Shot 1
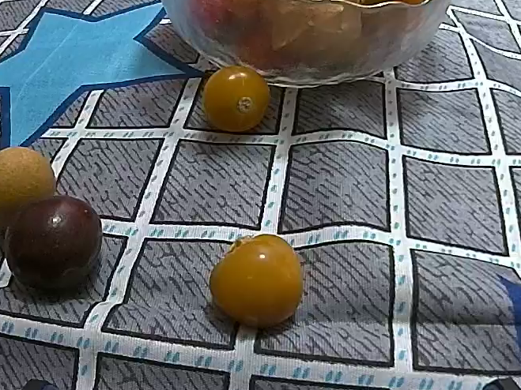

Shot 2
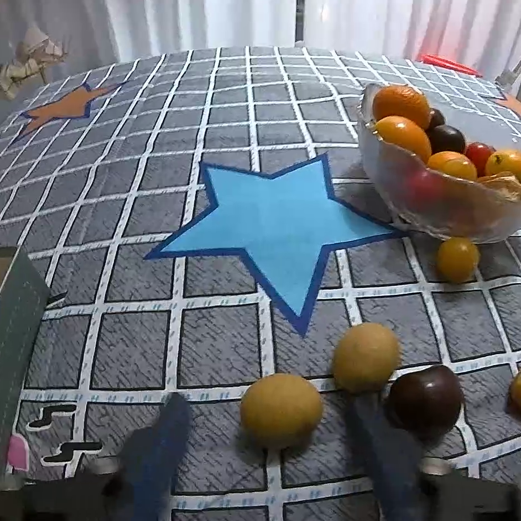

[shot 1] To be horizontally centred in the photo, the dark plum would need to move right.
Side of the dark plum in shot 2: right.
